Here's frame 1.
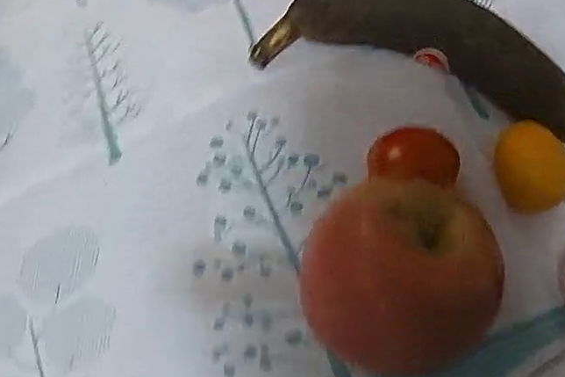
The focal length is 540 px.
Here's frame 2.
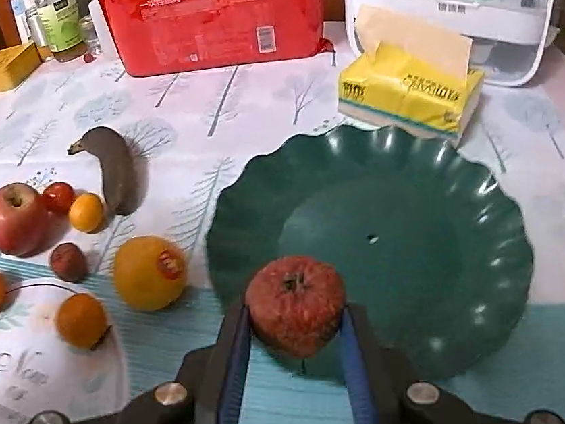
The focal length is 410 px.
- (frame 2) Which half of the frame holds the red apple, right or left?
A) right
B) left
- B) left
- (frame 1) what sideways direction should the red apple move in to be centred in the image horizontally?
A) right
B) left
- B) left
